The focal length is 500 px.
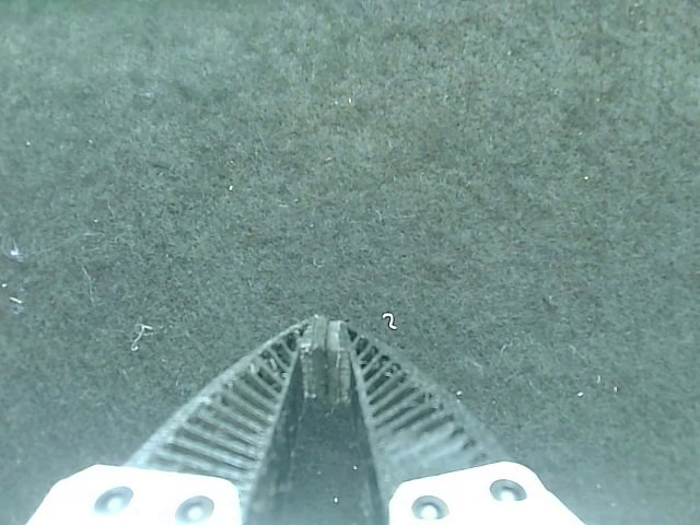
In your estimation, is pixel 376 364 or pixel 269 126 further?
pixel 269 126

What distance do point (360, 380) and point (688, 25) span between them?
6.11 inches

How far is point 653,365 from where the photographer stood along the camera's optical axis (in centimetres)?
14.2

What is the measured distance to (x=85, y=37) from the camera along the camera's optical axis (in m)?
0.186

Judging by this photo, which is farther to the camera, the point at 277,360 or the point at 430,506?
the point at 277,360

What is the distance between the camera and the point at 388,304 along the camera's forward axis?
0.155m

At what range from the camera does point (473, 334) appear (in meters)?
0.150

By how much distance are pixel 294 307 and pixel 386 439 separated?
7.2 cm

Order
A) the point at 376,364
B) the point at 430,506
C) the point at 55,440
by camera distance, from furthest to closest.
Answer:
the point at 55,440 > the point at 376,364 > the point at 430,506

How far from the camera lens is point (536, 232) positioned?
153mm

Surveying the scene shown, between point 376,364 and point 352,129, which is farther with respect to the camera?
point 352,129

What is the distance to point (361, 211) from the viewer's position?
0.161 m

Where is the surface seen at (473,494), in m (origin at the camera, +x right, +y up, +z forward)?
(0.020, -0.037, 0.078)

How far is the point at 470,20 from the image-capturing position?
168 millimetres

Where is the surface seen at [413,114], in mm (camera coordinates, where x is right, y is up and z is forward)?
(23, 46, 164)

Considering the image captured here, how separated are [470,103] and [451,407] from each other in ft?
0.341

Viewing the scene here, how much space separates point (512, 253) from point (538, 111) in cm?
4.7

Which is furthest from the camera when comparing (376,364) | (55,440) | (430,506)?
(55,440)

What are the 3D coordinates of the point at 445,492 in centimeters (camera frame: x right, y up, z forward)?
(1.6, -3.7, 7.8)

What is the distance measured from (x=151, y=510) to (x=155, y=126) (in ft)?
0.447

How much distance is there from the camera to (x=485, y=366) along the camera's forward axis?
0.148 m

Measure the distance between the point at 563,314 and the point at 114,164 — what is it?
156 millimetres

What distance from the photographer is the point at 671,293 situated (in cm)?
14.5
